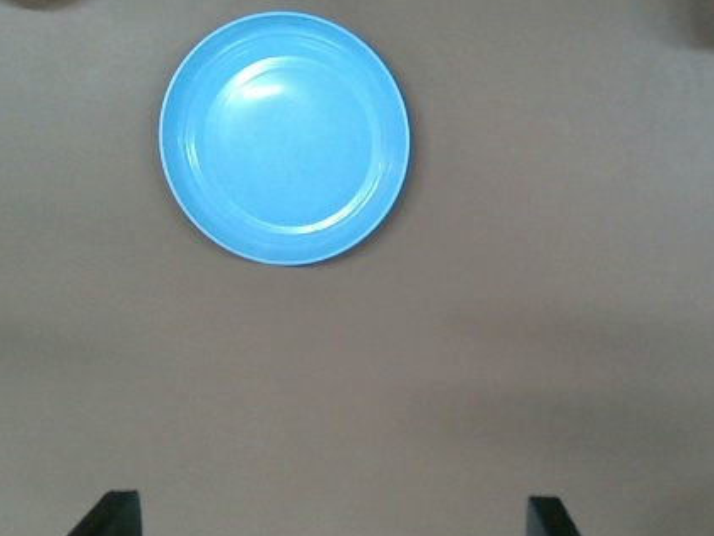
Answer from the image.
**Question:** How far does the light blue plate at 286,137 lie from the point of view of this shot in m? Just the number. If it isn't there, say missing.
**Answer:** 0.541

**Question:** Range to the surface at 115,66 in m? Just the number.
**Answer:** 0.539

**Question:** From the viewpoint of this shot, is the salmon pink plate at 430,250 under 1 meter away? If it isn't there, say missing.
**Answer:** missing

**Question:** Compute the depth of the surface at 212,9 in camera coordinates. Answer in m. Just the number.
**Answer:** 0.529

